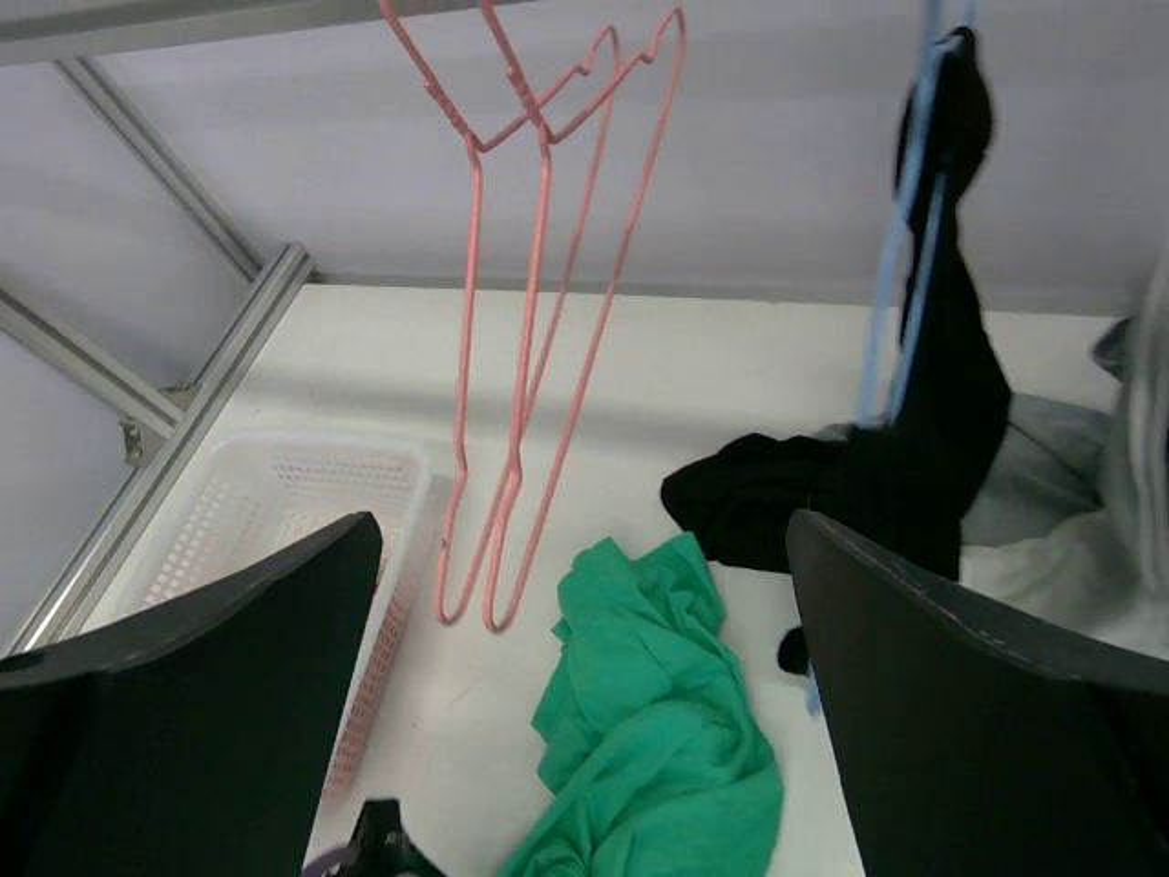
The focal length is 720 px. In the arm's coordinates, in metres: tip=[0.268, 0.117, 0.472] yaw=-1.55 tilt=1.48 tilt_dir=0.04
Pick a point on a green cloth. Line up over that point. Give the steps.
Green cloth: at (660, 771)
Spot straight below the gripper: (732, 803)
Offset right in the picture ≈ -0.049 m
Offset up in the picture ≈ 0.022 m
Picture right, in the arm's axes = (cos(yaw), sin(yaw)) = (cos(-1.55), sin(-1.55)) = (0.021, -1.000)
Picture up, in the arm's axes = (-sin(yaw), cos(yaw)) = (1.000, 0.021)
Move = offset right × picture right + offset up × picture up = -0.049 × (0.021, -1.000) + 0.022 × (1.000, 0.021) = (0.021, 0.049) m
New position = tip + move = (0.268, 0.117) + (0.021, 0.049) = (0.289, 0.166) m
Distance to move = √(0.021² + 0.049²) = 0.053 m
Already lined up (within 0.02 m)? 0.053 ≥ 0.02, so no
